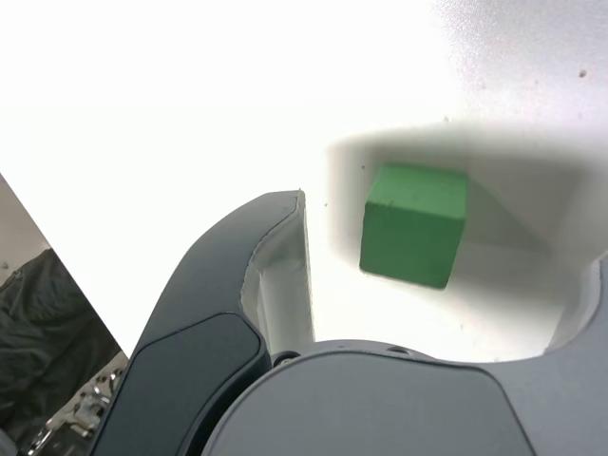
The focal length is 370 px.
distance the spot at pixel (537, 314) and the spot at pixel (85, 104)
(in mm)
About 301 millimeters
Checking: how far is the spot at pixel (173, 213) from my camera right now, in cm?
About 26.8 centimeters
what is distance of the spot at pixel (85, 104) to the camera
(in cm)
About 24.0 centimeters
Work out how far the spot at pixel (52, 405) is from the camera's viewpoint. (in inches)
About 34.7 inches
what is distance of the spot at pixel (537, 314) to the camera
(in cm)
About 20.1 centimeters
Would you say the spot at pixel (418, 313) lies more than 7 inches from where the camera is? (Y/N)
Y
